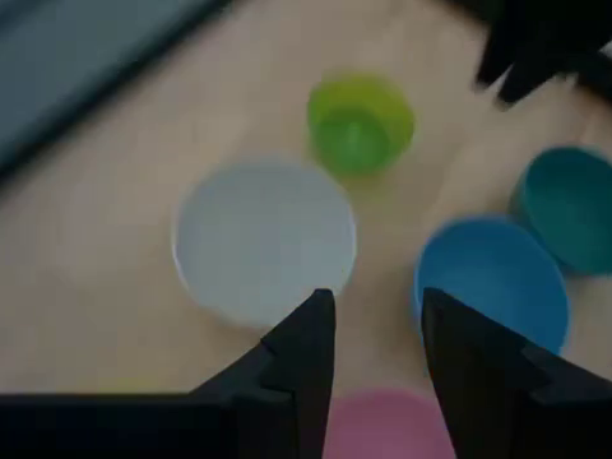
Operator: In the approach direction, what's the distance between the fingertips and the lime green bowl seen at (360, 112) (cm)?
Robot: 41.7cm.
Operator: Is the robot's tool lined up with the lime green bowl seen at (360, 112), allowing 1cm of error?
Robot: No.
